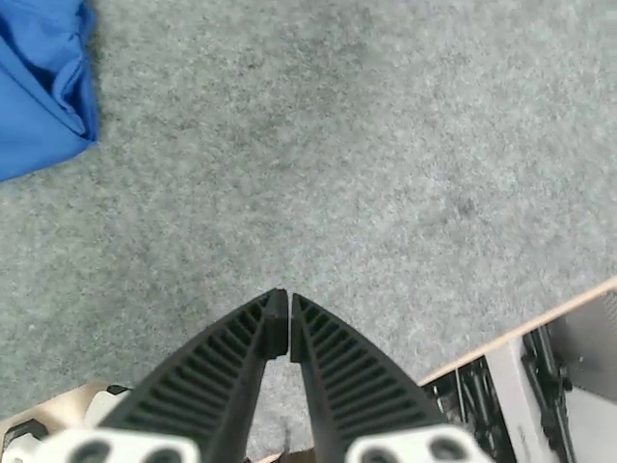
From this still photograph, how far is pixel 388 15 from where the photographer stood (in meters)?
0.286

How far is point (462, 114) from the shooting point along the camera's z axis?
12.06 inches

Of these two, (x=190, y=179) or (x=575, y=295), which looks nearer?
(x=190, y=179)

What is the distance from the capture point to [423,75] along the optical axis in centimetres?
29.6

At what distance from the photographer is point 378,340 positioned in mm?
299

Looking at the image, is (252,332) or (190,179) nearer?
(252,332)

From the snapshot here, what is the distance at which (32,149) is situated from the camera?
0.691 feet

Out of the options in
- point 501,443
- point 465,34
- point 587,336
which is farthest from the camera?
point 501,443

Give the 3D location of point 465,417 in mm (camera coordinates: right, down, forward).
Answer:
(384, 483, 1140)

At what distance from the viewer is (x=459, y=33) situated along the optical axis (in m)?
0.301

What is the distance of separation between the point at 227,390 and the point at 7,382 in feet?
0.709

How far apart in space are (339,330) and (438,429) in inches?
1.47

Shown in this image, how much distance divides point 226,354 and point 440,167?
0.790ft

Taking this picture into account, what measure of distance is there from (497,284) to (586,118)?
0.146 meters

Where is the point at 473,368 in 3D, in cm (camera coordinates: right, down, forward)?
(39.3, 34.5, 110.1)

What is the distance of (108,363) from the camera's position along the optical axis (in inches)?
9.85

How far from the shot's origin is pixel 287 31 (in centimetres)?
26.8

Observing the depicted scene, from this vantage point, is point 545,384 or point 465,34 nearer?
point 465,34

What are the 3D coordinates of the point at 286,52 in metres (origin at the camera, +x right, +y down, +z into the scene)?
(-0.019, -0.111, 0.269)

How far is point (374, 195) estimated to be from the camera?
292 millimetres

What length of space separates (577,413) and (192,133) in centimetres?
109.5

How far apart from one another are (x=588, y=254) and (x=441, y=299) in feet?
0.440

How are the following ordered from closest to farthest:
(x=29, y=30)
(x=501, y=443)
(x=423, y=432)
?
(x=423, y=432), (x=29, y=30), (x=501, y=443)
